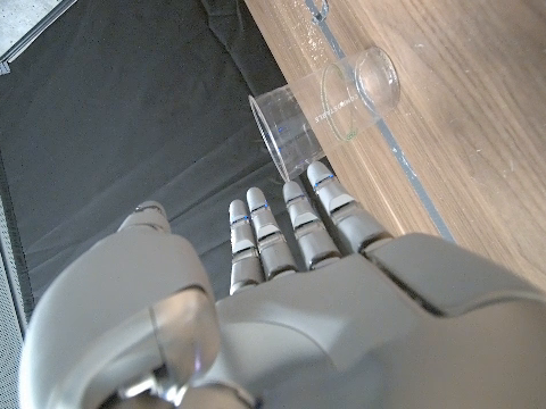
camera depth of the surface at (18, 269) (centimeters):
60.7
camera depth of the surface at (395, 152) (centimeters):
30.3
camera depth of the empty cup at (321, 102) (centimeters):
23.2
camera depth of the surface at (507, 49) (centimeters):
15.3
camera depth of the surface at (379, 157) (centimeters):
34.4
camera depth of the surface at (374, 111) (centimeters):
25.2
